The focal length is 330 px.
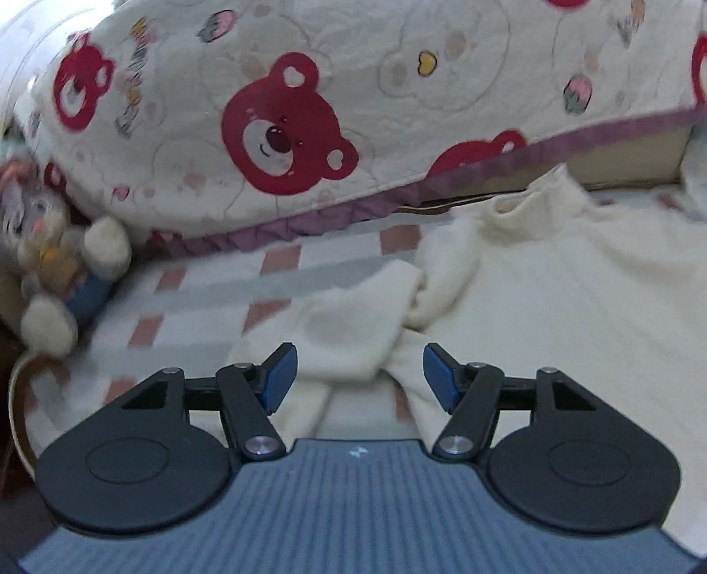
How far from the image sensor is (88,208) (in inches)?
19.91

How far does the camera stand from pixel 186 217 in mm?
546

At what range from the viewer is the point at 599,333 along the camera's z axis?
0.291 meters

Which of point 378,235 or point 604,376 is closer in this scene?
point 604,376

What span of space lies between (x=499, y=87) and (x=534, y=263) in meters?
0.297

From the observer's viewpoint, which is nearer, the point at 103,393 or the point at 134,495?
the point at 134,495

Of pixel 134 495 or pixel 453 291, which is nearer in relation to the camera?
pixel 134 495

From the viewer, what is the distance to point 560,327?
1.030ft

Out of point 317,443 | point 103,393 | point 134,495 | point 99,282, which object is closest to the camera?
point 134,495

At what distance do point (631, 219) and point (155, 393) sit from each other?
0.633 metres

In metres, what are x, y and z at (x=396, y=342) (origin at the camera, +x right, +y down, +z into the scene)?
(0.043, 0.070, 0.353)

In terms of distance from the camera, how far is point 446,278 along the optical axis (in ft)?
1.310

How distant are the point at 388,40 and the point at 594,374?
51.9 centimetres

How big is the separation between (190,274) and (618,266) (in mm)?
708

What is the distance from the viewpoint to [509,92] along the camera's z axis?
43.8cm

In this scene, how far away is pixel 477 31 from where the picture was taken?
0.380 meters

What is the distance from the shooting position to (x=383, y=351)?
34.3cm

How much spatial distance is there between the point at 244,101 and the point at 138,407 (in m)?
0.523

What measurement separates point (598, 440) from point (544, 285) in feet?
1.182

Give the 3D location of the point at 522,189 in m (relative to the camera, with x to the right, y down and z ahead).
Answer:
(0.311, -0.167, 0.545)

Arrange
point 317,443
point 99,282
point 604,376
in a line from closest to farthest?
point 317,443 < point 604,376 < point 99,282

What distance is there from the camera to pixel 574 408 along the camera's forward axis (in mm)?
73

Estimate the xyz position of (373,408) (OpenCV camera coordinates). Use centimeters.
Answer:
(1.7, 13.0, 30.8)
